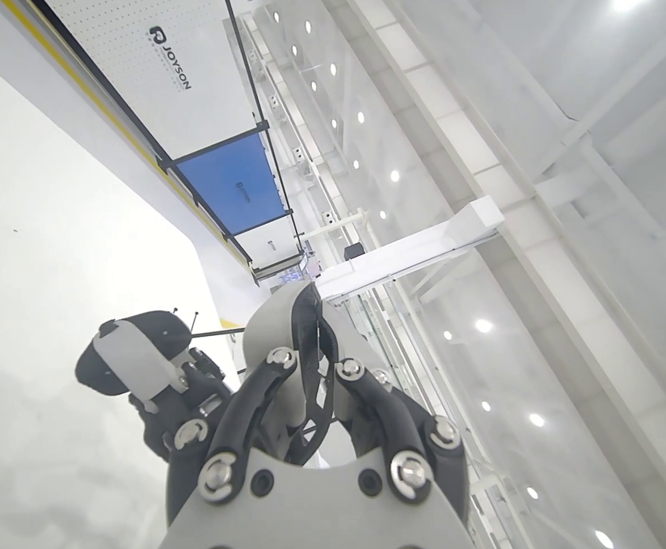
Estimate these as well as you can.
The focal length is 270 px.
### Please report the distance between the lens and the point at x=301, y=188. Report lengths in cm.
The camera is 527.5 centimetres from the point at x=301, y=188.

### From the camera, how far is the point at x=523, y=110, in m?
The camera is 2.263 metres from the point at x=523, y=110.

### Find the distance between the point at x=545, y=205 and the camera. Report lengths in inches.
About 90.5 inches from the camera.

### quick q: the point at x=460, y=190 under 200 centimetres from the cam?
No.

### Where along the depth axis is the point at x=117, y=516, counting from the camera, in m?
Somewhere near 0.200 metres.

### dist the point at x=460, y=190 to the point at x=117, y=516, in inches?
I'd say 130.0 inches.

